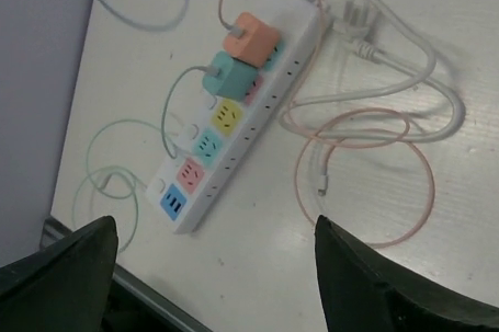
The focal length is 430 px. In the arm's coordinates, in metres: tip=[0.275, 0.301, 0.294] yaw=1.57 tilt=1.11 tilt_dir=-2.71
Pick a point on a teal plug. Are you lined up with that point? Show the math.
Teal plug: at (231, 83)
Going straight down, the gripper lands at: (440, 215)
Offset right in the picture: about -0.176 m
Offset up in the picture: about 0.133 m
Picture right, in the arm's axes = (cos(yaw), sin(yaw)) = (cos(1.57), sin(1.57)) = (0.001, 1.000)
Picture up, in the arm's axes = (-sin(yaw), cos(yaw)) = (-1.000, 0.001)
Move = offset right * picture right + offset up * picture up = -0.176 * (0.001, 1.000) + 0.133 * (-1.000, 0.001) = (-0.133, -0.176) m
Target = tip + move = (0.275, 0.301) + (-0.133, -0.176) = (0.142, 0.125) m
Distance to move = sqrt((-0.133)^2 + (-0.176)^2) = 0.221 m
Lined up (within 0.02 m)? 0.221 >= 0.02, so no
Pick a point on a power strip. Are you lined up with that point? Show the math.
Power strip: at (184, 186)
Going straight down, the gripper lands at: (440, 215)
Offset right in the picture: about -0.272 m
Offset up in the picture: about 0.032 m
Picture right, in the arm's axes = (cos(yaw), sin(yaw)) = (cos(1.57), sin(1.57)) = (0.001, 1.000)
Picture up, in the arm's axes = (-sin(yaw), cos(yaw)) = (-1.000, 0.001)
Move = offset right * picture right + offset up * picture up = -0.272 * (0.001, 1.000) + 0.032 * (-1.000, 0.001) = (-0.032, -0.272) m
Target = tip + move = (0.275, 0.301) + (-0.032, -0.272) = (0.243, 0.029) m
Distance to move = sqrt((-0.032)^2 + (-0.272)^2) = 0.274 m
Lined up (within 0.02 m)? 0.274 >= 0.02, so no
